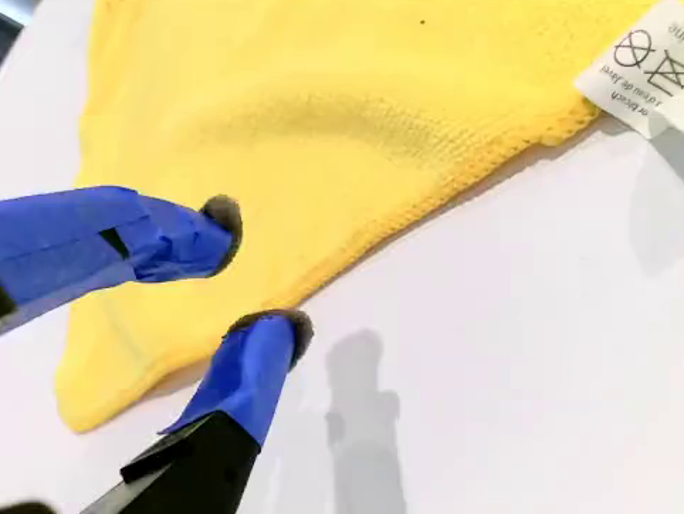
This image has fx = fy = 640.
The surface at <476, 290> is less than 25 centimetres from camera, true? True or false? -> True.
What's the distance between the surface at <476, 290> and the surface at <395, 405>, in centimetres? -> 3.3 centimetres.
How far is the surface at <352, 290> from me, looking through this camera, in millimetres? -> 174 millimetres.
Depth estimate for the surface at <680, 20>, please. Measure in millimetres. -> 116 millimetres.
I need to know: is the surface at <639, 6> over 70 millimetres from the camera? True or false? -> True.
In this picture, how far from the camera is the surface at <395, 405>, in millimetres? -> 151 millimetres.
